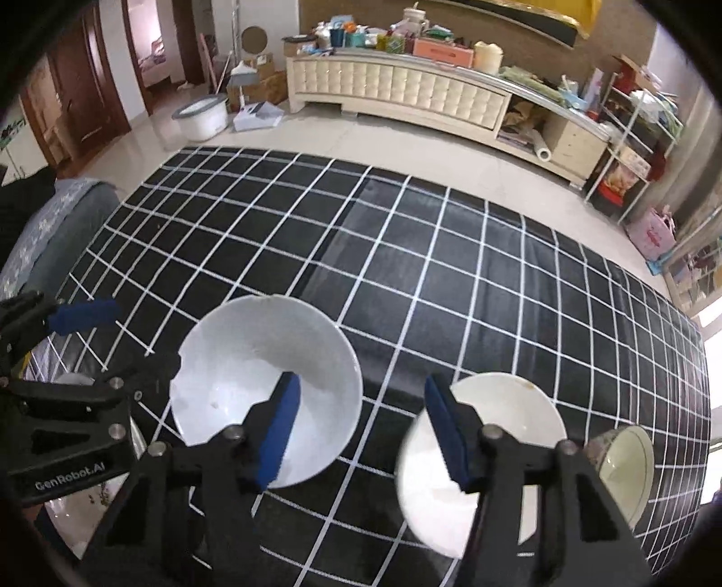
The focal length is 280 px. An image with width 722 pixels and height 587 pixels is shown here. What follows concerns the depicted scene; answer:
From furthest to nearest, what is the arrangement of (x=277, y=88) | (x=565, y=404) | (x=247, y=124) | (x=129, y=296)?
(x=277, y=88)
(x=247, y=124)
(x=129, y=296)
(x=565, y=404)

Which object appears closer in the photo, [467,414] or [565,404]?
[467,414]

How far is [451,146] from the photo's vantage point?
1.142m

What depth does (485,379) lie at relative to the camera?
5.61 inches

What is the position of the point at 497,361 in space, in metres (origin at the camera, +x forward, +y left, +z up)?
(0.206, -0.112, -0.045)

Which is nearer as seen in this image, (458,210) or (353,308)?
(353,308)

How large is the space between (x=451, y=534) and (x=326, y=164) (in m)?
0.388

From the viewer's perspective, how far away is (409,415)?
0.185m

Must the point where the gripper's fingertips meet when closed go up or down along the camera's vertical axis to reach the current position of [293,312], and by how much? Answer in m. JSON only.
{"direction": "up", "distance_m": 0.033}

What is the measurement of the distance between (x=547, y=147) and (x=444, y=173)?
2.238ft

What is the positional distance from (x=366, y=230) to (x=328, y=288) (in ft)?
0.249

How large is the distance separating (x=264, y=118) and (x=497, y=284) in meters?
1.506

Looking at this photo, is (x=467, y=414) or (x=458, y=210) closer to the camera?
(x=467, y=414)

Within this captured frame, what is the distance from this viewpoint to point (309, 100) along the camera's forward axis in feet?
3.935

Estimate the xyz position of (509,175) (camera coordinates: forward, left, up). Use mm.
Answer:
(1070, -703, 622)

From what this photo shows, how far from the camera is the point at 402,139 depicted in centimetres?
113.8

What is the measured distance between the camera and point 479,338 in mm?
215

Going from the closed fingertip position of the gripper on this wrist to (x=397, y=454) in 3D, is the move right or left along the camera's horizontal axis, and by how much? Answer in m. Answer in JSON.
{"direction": "right", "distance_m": 0.024}

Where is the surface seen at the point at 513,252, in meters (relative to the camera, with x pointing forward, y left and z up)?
(0.264, -0.166, 0.059)

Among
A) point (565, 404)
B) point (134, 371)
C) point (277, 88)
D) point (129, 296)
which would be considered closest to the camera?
point (134, 371)

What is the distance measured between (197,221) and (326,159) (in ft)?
0.594

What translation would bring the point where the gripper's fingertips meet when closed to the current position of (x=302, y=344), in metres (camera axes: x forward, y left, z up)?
(0.038, 0.038, 0.013)

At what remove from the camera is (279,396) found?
95 mm

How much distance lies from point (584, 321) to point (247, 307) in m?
0.321

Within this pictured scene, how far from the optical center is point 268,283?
232 millimetres

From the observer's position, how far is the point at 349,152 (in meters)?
1.060

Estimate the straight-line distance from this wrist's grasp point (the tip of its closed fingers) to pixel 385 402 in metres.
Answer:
0.070
